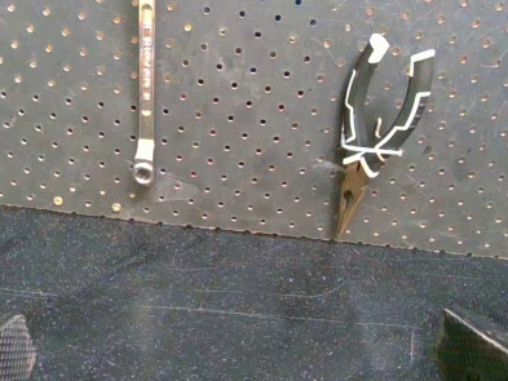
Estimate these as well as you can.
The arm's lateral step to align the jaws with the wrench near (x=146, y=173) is 0.080 meters to the left.
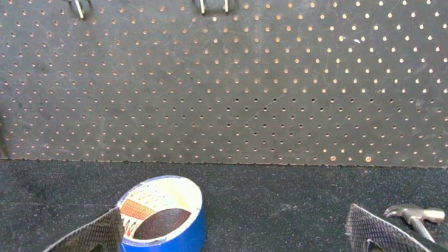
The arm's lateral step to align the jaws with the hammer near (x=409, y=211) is 0.191 meters to the right.
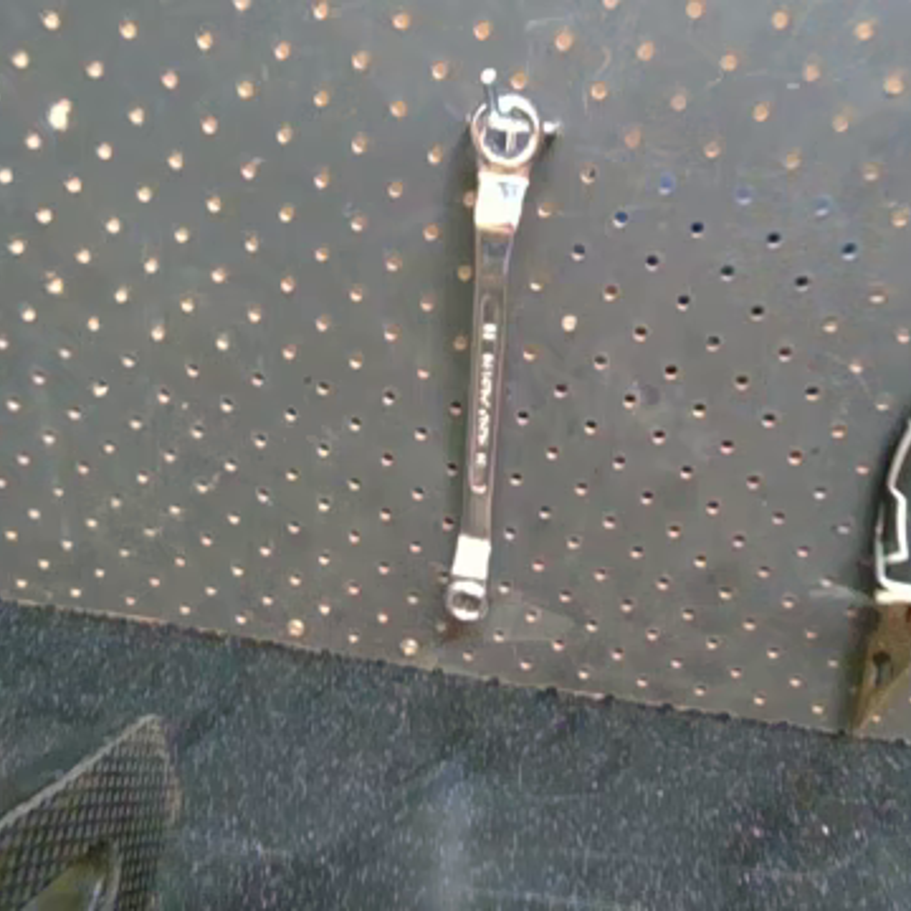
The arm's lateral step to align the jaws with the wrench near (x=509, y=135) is 0.026 meters to the left.
